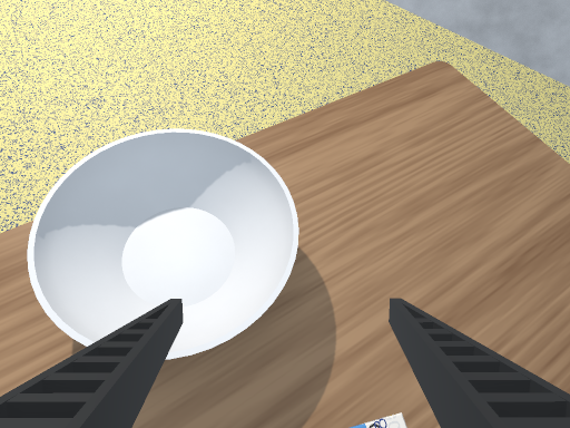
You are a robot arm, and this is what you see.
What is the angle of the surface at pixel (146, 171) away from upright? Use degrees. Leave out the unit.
43
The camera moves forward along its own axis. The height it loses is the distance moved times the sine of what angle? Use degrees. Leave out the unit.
58
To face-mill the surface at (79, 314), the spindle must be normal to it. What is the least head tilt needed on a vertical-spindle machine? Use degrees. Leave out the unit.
54
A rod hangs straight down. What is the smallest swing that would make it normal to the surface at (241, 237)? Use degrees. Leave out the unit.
38
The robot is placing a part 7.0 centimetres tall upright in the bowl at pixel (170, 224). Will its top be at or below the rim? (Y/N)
N
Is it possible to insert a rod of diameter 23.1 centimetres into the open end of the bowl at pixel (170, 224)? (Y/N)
N
